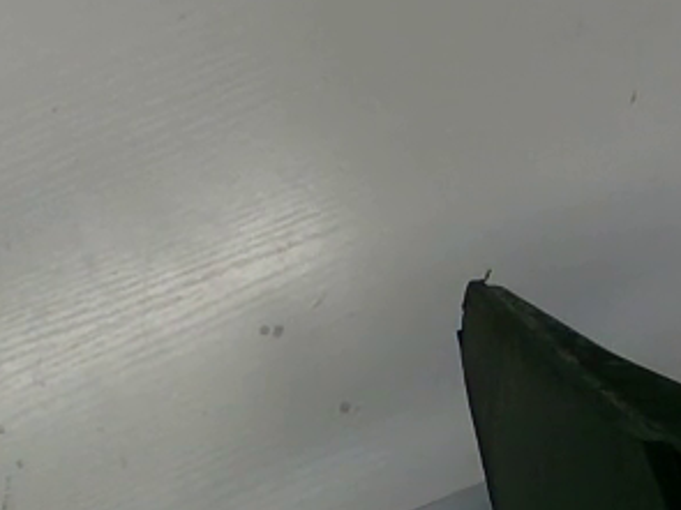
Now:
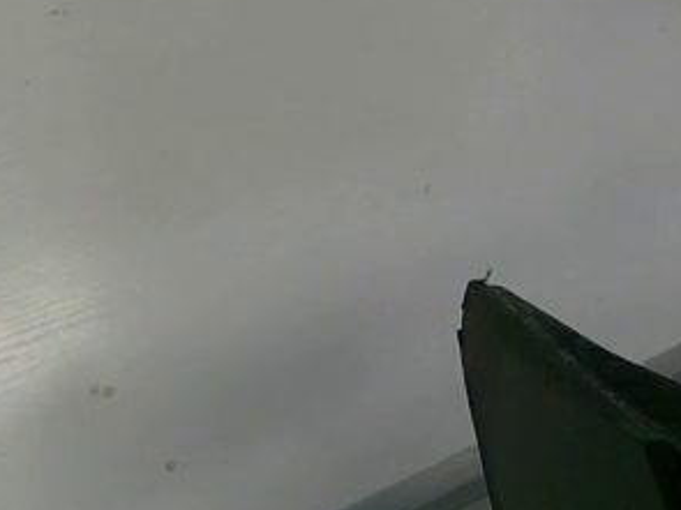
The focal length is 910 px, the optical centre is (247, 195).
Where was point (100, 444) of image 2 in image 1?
[275, 383]
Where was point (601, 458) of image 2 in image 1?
on the gripper
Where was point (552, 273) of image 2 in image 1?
out of view
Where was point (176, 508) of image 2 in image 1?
[356, 450]
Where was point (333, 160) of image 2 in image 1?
[519, 72]
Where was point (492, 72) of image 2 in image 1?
out of view
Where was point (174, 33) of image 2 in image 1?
out of view
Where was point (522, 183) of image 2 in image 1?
out of view
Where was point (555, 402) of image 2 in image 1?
on the gripper
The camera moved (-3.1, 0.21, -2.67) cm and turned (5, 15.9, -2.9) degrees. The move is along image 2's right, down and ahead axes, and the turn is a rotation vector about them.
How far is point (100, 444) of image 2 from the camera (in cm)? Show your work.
Same point in image 1: (275, 383)
Lens distortion: small
Without the rotation = (275, 383) rotated by (-5, -15.9, 2.9) degrees = (3, 470)
Shift in x = 3 - 100 = -97 px
Pixels from centre = 3 - 247 = -244 px
Depth = (focal length · move right - pixels from centre · move ahead) / shift = (910 · (-3.1) - (-244) · (-2.67)) / (-97) = (-2821 - 651.48) / (-97) = -3472.48 / (-97) = 35.8 cm
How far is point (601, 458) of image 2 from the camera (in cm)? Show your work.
Same point in image 1: it moves with the camera, so can't triangulate
Estimated depth ≈ 9.0 cm
